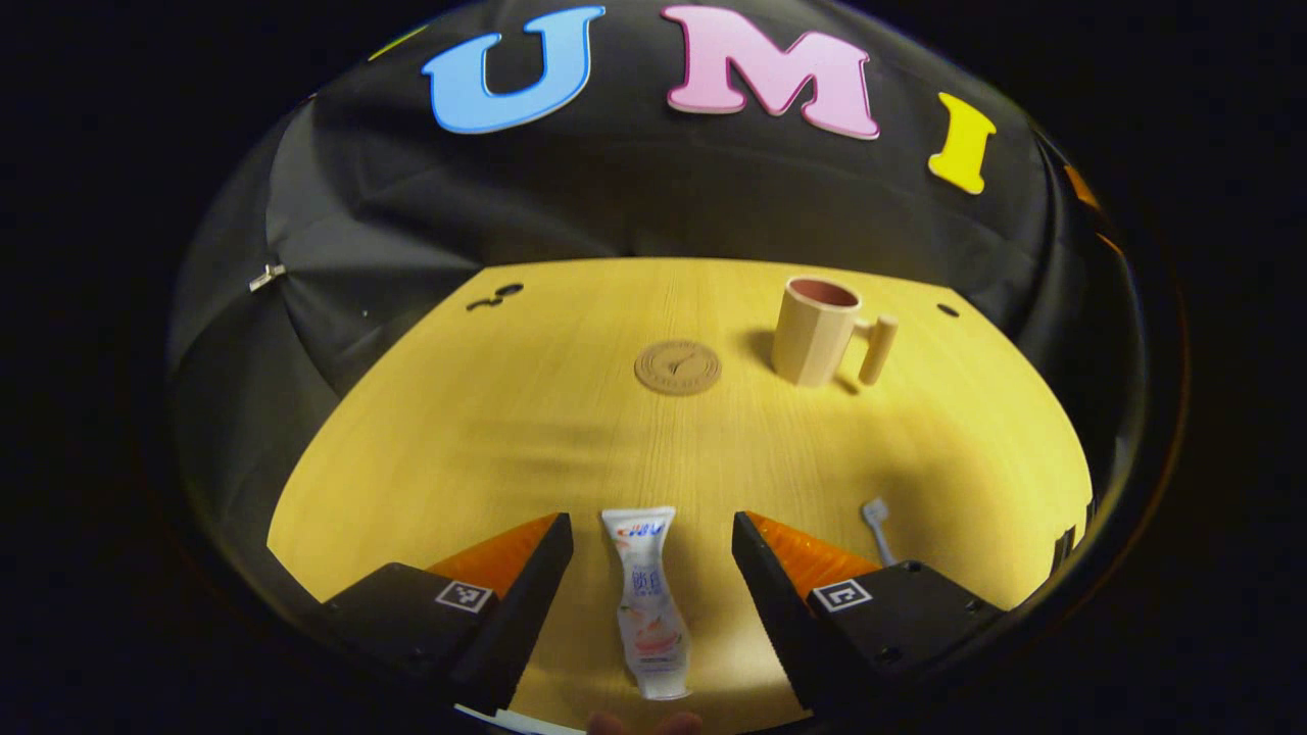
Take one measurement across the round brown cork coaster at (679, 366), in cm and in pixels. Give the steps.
Physical size ≈ 9.7 cm
Opposite edges: (633, 368), (721, 368)
Size in pixels = 721 - 633 = 88 px
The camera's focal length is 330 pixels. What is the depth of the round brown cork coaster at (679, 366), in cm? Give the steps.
Depth = focal length · physical size / size in pixels = 330 · 9.7 / 88 = 36.4 cm
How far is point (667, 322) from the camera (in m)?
0.439
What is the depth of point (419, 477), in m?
0.239
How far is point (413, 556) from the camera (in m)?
0.173
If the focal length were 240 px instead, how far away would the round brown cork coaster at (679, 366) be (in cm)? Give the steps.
Depth = focal length · physical size / size in pixels = 240 · 9.7 / 88 = 26.5 cm
